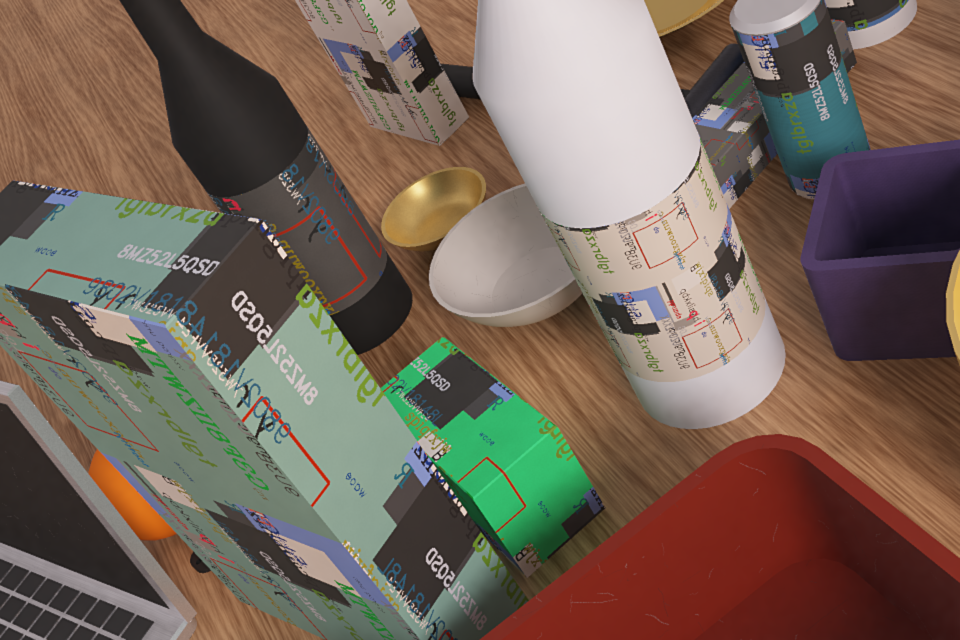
What's the depth of the box at pixel x=495, y=455 in this frame?
approximately 699 mm
Between the spot at pixel x=454, y=500 and the bowl at pixel x=432, y=208, which is further from where the shot was taken?
the bowl at pixel x=432, y=208
Estimate the distance from the camera to the spot at pixel x=539, y=66.
approximately 603 mm
Distance of the can at pixel x=799, y=85 from the lens?
approximately 776 mm
What depth does the camera see the spot at pixel x=104, y=282 at?
approximately 551 mm
